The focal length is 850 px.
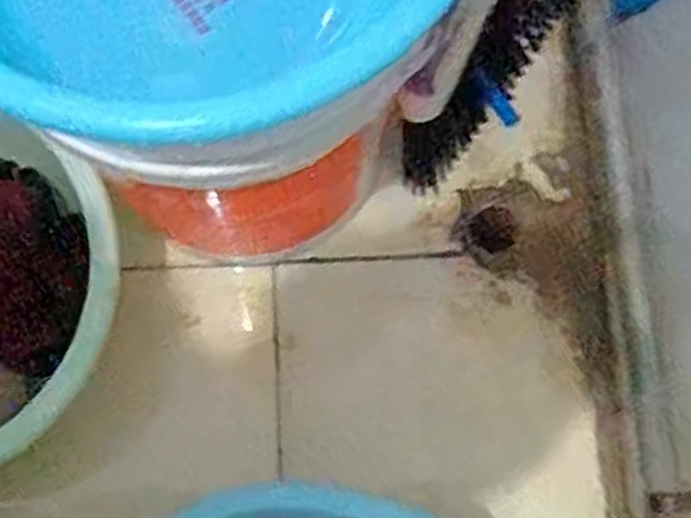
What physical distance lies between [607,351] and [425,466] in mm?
208

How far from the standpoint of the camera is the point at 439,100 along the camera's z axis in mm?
782

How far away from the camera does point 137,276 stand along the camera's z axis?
83.0 cm

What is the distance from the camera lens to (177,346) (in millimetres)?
858

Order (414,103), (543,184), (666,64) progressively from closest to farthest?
(666,64)
(414,103)
(543,184)

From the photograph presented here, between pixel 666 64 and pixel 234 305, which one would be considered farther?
pixel 234 305

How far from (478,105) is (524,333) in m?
0.23

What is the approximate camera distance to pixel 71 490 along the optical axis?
0.86m

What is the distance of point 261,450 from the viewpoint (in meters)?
0.87

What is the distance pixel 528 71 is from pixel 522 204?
13.9 centimetres

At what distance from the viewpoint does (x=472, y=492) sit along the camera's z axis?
0.82m

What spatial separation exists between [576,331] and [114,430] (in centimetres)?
47.3

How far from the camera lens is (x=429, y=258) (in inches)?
33.27

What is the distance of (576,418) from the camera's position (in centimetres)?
80.5

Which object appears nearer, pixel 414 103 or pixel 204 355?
pixel 414 103

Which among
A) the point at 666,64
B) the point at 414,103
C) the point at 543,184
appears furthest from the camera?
the point at 543,184

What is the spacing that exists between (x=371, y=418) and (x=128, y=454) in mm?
256

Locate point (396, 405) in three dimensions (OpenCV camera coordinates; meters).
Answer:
(0.052, 0.149, 0.859)

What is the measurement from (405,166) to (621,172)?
241 millimetres

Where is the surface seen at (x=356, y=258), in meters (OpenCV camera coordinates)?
(0.011, 0.000, 0.842)

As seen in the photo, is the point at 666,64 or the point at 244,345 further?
the point at 244,345

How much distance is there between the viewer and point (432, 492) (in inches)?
32.95

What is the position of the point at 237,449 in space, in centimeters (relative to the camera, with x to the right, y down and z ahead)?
(-11.2, 19.8, 87.2)
